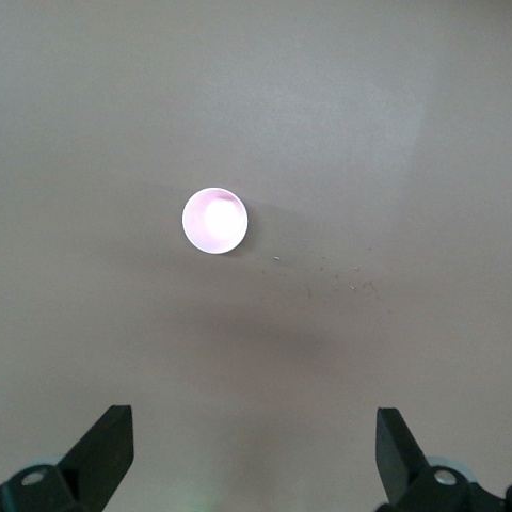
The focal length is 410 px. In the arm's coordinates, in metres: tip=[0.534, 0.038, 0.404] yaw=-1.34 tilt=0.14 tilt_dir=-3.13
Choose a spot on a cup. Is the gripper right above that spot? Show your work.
Cup: pixel (214, 220)
Spot straight below the gripper: (284, 239)
Gap right in the image ≈ -0.092 m
Gap up in the image ≈ 0.029 m
Image right, in the arm's axes = (cos(yaw), sin(yaw)) = (cos(-1.34), sin(-1.34)) = (0.229, -0.973)
Image up, in the arm's axes = (-sin(yaw), cos(yaw)) = (0.973, 0.229)
Move = gap right * image right + gap up * image up = -0.092 * (0.229, -0.973) + 0.029 * (0.973, 0.229) = (0.007, 0.096) m
New position = tip + move = (0.534, 0.038) + (0.007, 0.096) = (0.541, 0.134) m
Distance to move = sqrt(0.007^2 + 0.096^2) = 0.096 m
Lined up (within 0.02 m)? 0.096 >= 0.02, so no
